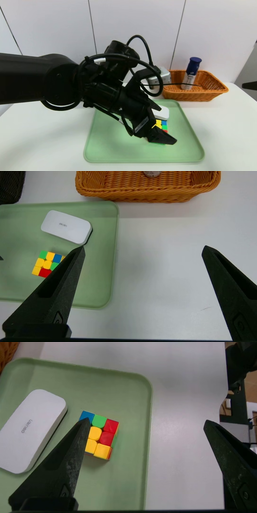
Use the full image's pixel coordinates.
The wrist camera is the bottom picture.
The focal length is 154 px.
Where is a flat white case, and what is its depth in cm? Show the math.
Location: (27, 430)
Opposite edges: (3, 469), (50, 392)
Span in pixels = √((50 - 3)² + (469 - 392)²) = 90 px
Real span ≈ 13.1 cm
Depth = focal length · real span / span in pixels = 154 · 13.1 / 90 = 22.4 cm
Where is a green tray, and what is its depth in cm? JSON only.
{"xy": [117, 385], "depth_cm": 29.6}
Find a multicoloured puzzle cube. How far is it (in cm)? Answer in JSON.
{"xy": [101, 436], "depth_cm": 21.2}
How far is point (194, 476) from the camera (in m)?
0.270
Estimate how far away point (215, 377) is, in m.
0.329
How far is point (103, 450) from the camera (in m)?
0.207
